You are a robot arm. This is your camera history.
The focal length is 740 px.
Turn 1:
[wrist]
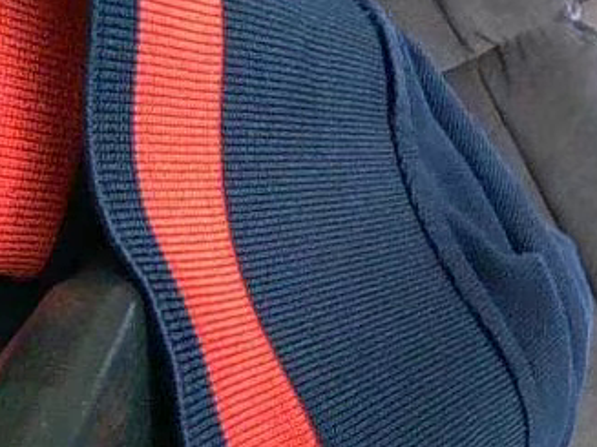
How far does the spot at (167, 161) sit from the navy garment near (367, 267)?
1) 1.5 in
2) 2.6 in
1)
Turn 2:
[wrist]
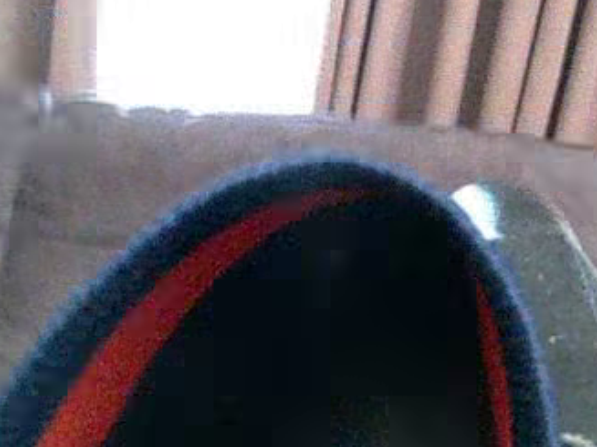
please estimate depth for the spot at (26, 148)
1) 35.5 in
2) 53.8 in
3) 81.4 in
1)
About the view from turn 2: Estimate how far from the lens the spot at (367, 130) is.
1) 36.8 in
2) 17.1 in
1)
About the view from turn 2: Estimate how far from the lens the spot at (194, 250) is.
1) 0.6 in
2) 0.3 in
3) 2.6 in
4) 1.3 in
3)
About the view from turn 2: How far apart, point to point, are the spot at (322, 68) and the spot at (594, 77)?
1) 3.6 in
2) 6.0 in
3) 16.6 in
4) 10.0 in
3)
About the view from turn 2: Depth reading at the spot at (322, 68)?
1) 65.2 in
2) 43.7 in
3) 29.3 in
2)
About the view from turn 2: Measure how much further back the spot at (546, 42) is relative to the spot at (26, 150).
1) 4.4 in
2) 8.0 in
2)
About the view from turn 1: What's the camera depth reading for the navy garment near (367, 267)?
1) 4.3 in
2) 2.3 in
1)
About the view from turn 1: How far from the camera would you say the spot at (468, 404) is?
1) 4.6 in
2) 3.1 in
1)
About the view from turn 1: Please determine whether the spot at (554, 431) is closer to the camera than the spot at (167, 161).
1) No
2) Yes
1)
